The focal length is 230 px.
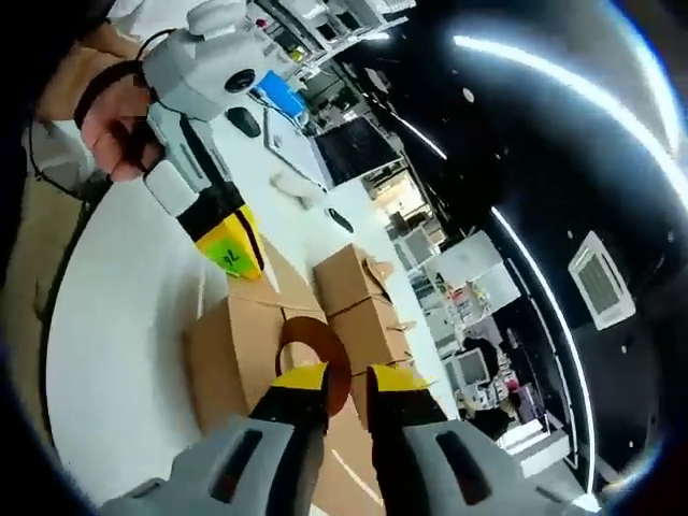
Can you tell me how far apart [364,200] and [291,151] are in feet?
2.41

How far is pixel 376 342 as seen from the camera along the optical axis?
28.7 cm

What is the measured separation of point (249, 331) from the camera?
11.9 centimetres

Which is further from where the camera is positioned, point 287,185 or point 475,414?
point 475,414

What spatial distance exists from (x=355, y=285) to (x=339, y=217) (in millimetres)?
335

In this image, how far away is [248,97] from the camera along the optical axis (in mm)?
541

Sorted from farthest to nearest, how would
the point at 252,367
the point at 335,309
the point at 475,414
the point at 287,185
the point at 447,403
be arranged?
the point at 475,414, the point at 447,403, the point at 287,185, the point at 335,309, the point at 252,367

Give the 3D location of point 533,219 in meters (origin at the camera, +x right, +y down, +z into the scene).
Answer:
(2.636, -0.578, 2.410)

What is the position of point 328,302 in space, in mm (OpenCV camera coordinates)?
(-32, 66, 349)

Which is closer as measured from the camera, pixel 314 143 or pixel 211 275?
pixel 211 275

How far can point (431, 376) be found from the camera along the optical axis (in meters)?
0.67

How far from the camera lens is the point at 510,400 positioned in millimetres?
1524

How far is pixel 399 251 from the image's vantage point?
2787 mm

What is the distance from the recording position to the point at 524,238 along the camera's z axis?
114.03 inches

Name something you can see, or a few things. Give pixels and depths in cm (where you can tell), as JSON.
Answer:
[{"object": "paper boxes", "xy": [360, 290], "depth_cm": 32.5}, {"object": "ring-shaped handle", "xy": [323, 355]}, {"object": "box", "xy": [231, 344], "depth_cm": 10.6}]

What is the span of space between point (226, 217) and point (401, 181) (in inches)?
219.92

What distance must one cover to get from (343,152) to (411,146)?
5187 mm

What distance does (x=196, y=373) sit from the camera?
12.2 centimetres
